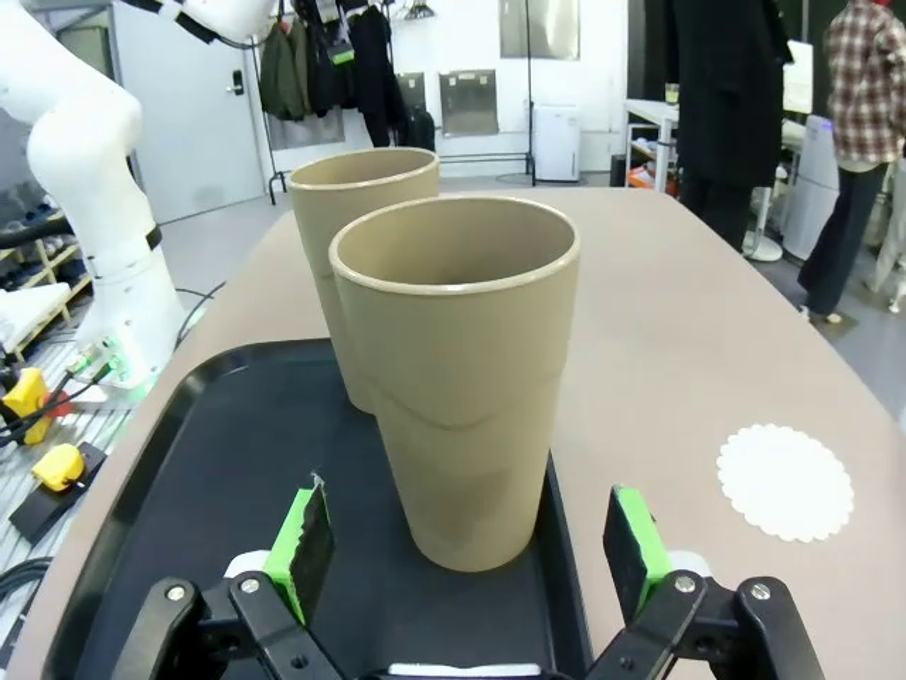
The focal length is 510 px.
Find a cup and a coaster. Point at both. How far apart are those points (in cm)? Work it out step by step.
Cup: at (460, 407), depth ~ 16.2 cm
Coaster: at (782, 478), depth ~ 26.4 cm
Difference in the image plane ~ 20.7 cm
Depth difference = 26.4 - 16.2 = 10.2 cm
Straight-line distance = sqrt(difference in the image plane**2 + depth difference**2) = sqrt(20.7**2 + 10.2**2) = 23.1 cm
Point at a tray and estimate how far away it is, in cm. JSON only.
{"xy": [262, 417], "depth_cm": 33.9}
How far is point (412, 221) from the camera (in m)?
0.198
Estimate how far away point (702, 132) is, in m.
1.693
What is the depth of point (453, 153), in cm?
382.1
